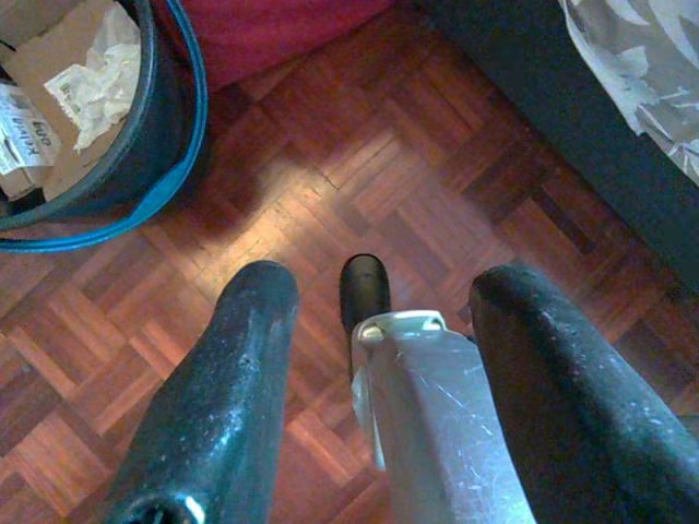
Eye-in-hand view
**Question:** Guess how far point (256, 73) is from the lens.
**Answer:** 63.2 centimetres.

**Question:** please estimate depth for point (67, 399)
**Answer:** 62.9 centimetres.

**Question:** Range to point (571, 74)?
**Answer:** 47.8 centimetres.

**Question:** Tell me the distance from the viewpoint to point (299, 395).
**Answer:** 64.1 centimetres.

**Question:** What's the distance to point (345, 59) from the camera position?
**Answer:** 63.9 centimetres.

